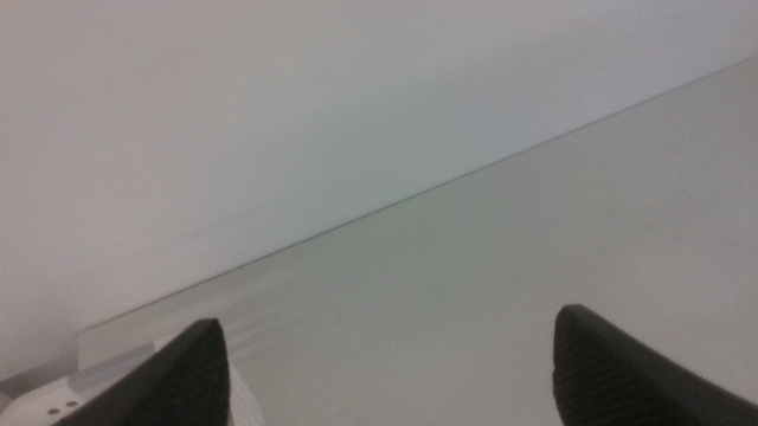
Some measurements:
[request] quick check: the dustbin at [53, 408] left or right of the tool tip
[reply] Left
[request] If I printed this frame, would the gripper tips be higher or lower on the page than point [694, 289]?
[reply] Lower
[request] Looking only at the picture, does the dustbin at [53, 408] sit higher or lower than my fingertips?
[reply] Lower
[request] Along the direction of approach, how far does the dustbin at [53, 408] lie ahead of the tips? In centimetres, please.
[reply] 25.3 centimetres
